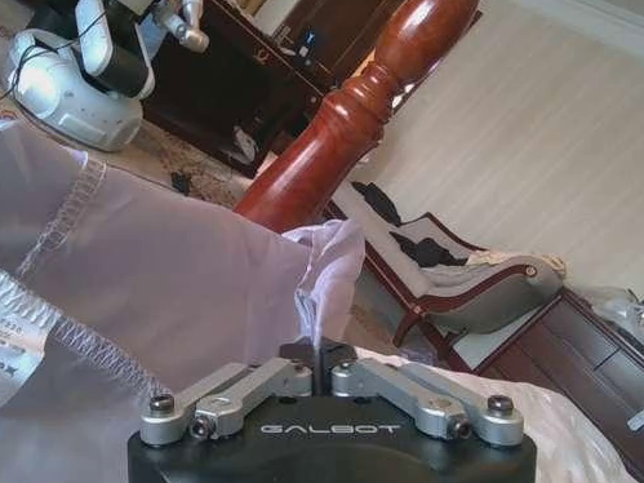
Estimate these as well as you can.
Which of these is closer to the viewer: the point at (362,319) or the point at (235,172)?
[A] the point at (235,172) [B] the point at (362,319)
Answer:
B
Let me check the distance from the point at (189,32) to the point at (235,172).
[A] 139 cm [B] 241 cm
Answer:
A
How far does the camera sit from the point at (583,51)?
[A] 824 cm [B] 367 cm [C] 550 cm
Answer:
B
